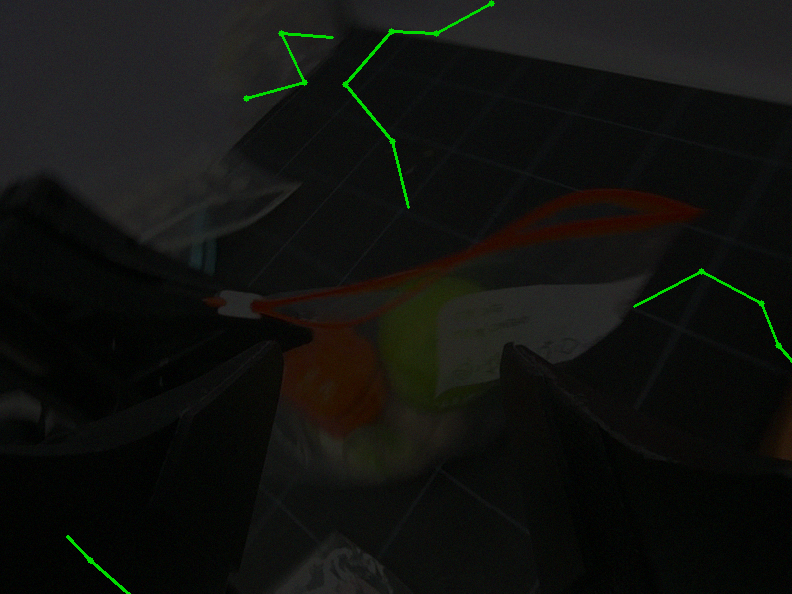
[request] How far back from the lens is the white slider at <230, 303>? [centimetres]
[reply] 20.7
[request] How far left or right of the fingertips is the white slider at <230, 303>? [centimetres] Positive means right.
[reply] -6.9
